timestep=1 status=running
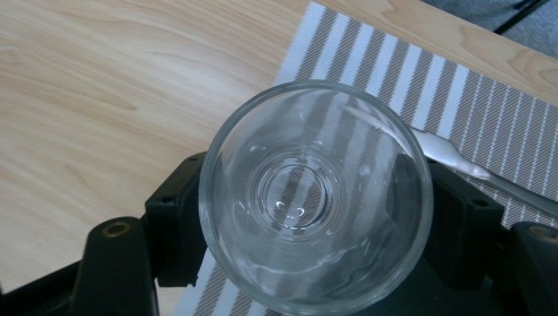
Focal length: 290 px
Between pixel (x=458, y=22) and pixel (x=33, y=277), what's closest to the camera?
pixel (x=33, y=277)
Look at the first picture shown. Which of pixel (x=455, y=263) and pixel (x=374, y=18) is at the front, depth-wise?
pixel (x=455, y=263)
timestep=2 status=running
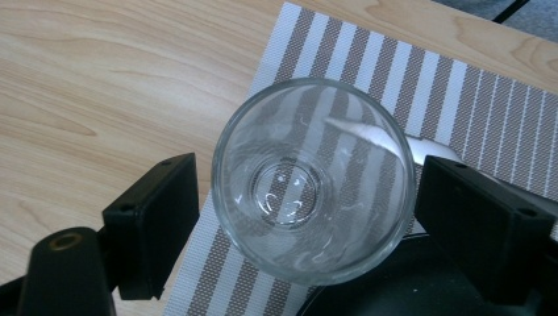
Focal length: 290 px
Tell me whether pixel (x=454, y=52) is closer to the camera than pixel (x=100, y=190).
Nope.
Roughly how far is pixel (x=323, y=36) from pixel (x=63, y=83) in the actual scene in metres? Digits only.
0.191
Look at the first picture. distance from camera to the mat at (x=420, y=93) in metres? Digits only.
0.240
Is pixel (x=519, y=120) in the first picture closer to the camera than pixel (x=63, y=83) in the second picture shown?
Nope.
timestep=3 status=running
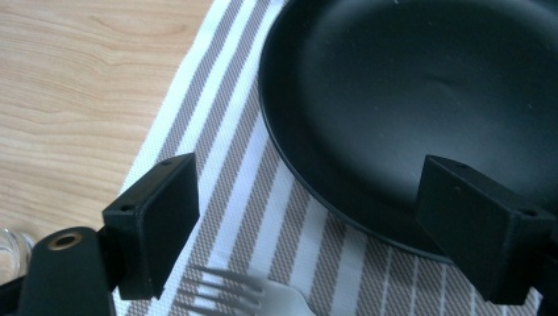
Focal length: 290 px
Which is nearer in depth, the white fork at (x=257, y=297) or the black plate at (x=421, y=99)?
white fork
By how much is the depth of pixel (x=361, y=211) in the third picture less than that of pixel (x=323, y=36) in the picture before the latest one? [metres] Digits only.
0.083
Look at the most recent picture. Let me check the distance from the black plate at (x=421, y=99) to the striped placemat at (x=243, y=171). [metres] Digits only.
0.117
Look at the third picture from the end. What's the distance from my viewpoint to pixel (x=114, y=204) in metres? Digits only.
0.203
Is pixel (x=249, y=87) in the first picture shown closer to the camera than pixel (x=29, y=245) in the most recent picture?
Nope.
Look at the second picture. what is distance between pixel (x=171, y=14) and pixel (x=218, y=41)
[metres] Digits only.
0.043
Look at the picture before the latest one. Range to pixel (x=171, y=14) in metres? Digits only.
0.215
